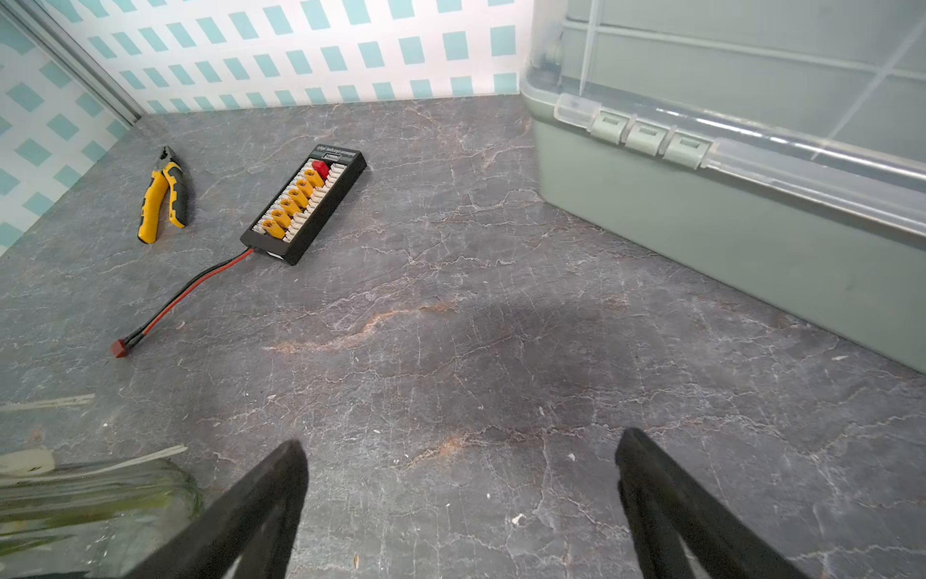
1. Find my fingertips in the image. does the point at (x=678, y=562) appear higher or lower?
In the image, the point at (x=678, y=562) appears lower than the fingertips.
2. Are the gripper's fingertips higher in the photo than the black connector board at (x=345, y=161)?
No.
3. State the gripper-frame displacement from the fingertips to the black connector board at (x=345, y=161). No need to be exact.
Estimate: 13 cm left, 4 cm up and 32 cm forward.
